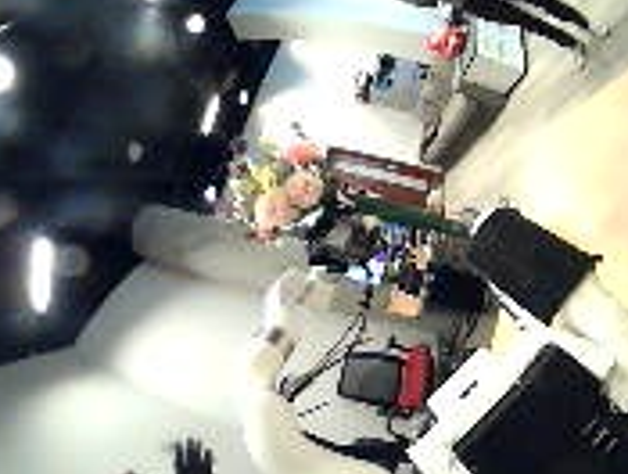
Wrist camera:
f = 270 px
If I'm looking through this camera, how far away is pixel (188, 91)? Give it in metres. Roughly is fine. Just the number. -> 3.53
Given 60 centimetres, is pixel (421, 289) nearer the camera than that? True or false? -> False.
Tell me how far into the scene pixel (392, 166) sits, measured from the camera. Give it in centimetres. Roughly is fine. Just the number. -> 430
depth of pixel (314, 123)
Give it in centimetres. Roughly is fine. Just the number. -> 438
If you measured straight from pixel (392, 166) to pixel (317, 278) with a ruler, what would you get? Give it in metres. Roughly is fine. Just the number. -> 4.01
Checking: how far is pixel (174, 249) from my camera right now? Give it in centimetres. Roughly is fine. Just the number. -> 273
